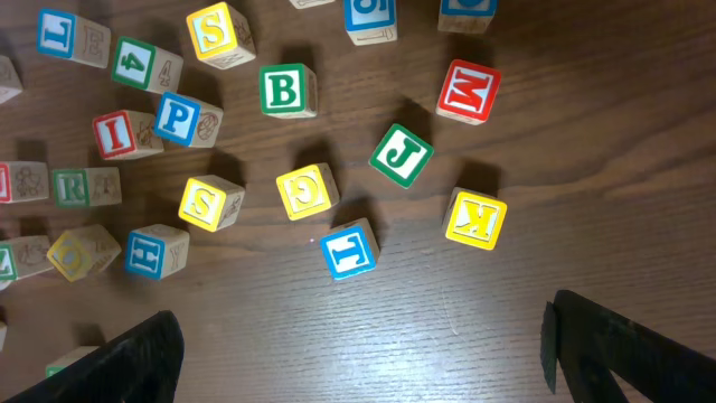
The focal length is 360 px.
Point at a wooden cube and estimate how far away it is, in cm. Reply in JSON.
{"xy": [213, 199], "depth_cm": 24.7}
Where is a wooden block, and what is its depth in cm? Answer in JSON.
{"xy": [73, 38], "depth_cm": 25.0}
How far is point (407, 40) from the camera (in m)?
0.242
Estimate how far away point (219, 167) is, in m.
0.276
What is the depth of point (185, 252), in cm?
28.6
